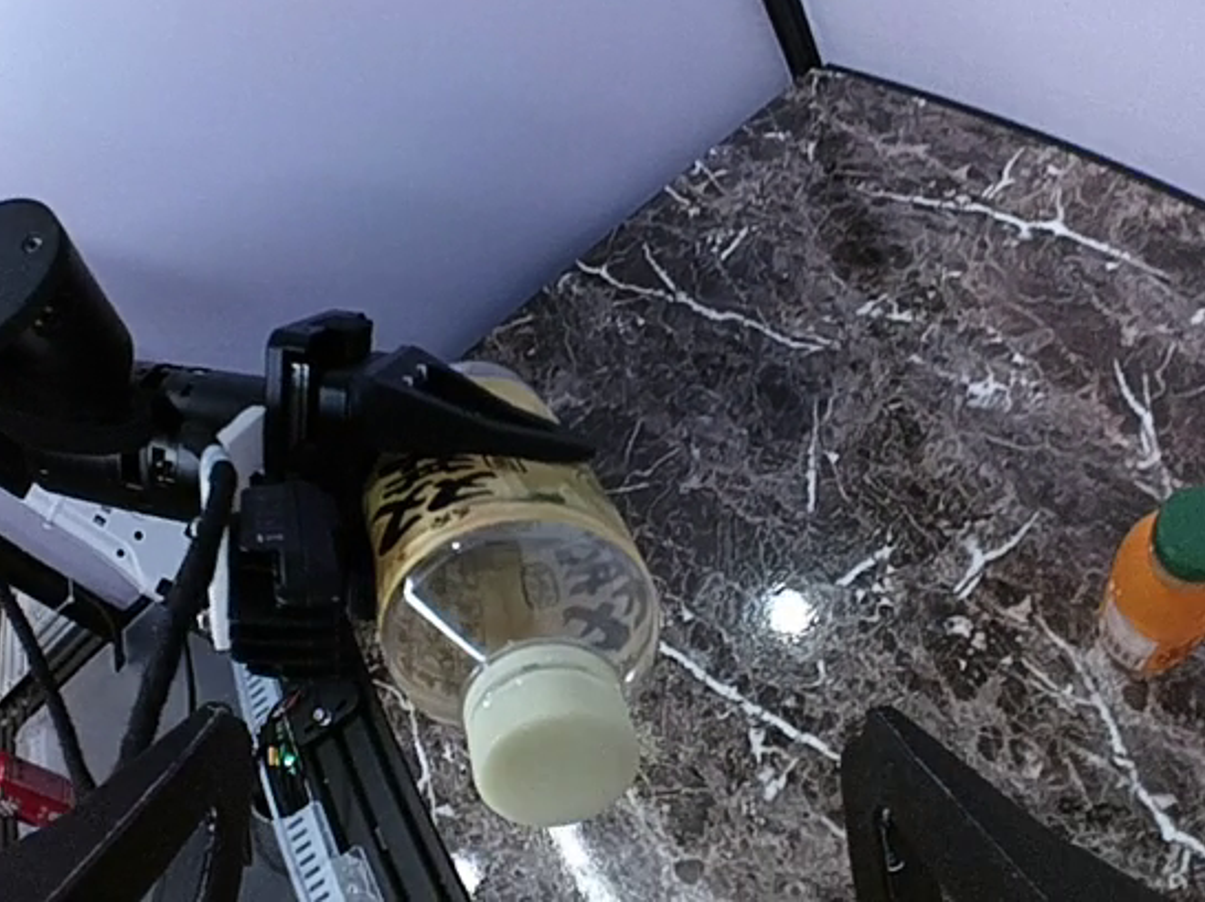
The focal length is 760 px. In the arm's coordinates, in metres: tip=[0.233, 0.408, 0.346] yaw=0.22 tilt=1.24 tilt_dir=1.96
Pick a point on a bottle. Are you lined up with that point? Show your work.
Bottle: pixel (517, 603)
Where the gripper would land if lowered vertically: (639, 797)
Error right in the picture ≈ -0.026 m
Error up in the picture ≈ 0.045 m
Picture right, in the arm's axes = (cos(yaw), sin(yaw)) = (cos(0.22), sin(0.22)) = (0.976, 0.218)
Picture up, in the arm's axes = (-sin(yaw), cos(yaw)) = (-0.218, 0.976)
Move = error right × picture right + error up × picture up = -0.026 × (0.976, 0.218) + 0.045 × (-0.218, 0.976) = (-0.035, 0.038) m
Target = tip + move = (0.233, 0.408) + (-0.035, 0.038) = (0.198, 0.446) m
Length of the move = √((-0.035)² + 0.038²) = 0.052 m
Lined up (within 0.02 m)? 0.052 ≥ 0.02, so no
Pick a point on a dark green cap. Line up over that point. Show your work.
Dark green cap: pixel (1195, 537)
Where the gripper would land if lowered vertically: (639, 797)
Error right in the picture ≈ 0.186 m
Error up in the picture ≈ 0.080 m
Picture right, in the arm's axes = (cos(yaw), sin(yaw)) = (cos(0.22), sin(0.22)) = (0.976, 0.218)
Picture up, in the arm's axes = (-sin(yaw), cos(yaw)) = (-0.218, 0.976)
Move = error right × picture right + error up × picture up = 0.186 × (0.976, 0.218) + 0.080 × (-0.218, 0.976) = (0.164, 0.119) m
Target = tip + move = (0.233, 0.408) + (0.164, 0.119) = (0.397, 0.527) m
Length of the move = √(0.164² + 0.119²) = 0.203 m
Already lined up (within 0.02 m)? 0.203 ≥ 0.02, so no
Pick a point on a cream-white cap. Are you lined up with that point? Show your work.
Cream-white cap: pixel (552, 742)
Where the gripper would land if lowered vertically: (639, 797)
Error right in the picture ≈ -0.009 m
Error up in the picture ≈ 0.008 m
Picture right, in the arm's axes = (cos(yaw), sin(yaw)) = (cos(0.22), sin(0.22)) = (0.976, 0.218)
Picture up, in the arm's axes = (-sin(yaw), cos(yaw)) = (-0.218, 0.976)
Move = error right × picture right + error up × picture up = -0.009 × (0.976, 0.218) + 0.008 × (-0.218, 0.976) = (-0.011, 0.006) m
Target = tip + move = (0.233, 0.408) + (-0.011, 0.006) = (0.222, 0.414) m
Length of the move = √((-0.011)² + 0.006²) = 0.013 m
Lined up (within 0.02 m)? 0.013 < 0.02, so yes
